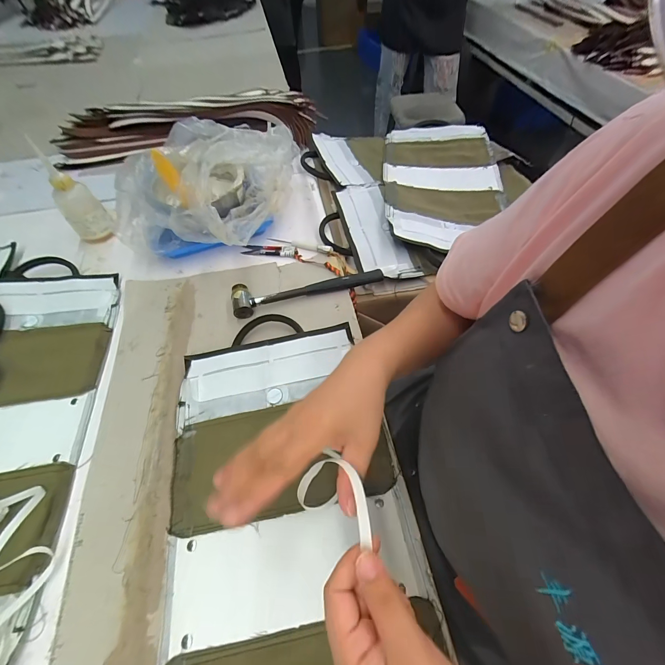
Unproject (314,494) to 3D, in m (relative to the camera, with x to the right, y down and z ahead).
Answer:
(-0.020, 0.175, 0.343)

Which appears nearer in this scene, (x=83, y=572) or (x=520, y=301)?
(x=520, y=301)

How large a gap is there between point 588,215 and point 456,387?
0.148 metres

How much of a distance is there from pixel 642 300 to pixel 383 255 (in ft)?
1.343

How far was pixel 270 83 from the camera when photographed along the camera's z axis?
3.583 ft

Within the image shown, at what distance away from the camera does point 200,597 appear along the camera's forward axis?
307mm

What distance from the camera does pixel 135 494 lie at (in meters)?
0.366

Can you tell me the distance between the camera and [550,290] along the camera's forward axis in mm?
203

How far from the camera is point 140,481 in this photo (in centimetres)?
37.3

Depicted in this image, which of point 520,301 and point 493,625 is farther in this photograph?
point 493,625

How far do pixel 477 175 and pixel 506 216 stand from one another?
0.539 metres

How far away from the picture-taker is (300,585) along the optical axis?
1.008ft

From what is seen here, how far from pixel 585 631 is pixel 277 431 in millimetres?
209

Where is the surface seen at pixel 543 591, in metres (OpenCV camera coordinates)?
(0.121, 0.148, 0.182)

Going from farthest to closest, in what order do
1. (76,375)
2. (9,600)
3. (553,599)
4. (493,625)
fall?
(76,375)
(9,600)
(493,625)
(553,599)

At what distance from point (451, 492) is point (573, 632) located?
0.094 meters

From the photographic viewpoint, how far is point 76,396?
43.4 cm

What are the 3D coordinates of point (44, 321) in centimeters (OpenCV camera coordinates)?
(-45.6, -1.8, 50.2)

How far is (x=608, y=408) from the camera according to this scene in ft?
0.558

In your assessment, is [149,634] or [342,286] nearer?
[149,634]

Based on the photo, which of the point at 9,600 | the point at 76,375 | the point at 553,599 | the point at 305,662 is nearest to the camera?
the point at 553,599

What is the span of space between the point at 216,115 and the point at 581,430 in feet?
3.434

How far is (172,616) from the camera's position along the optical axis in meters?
0.301
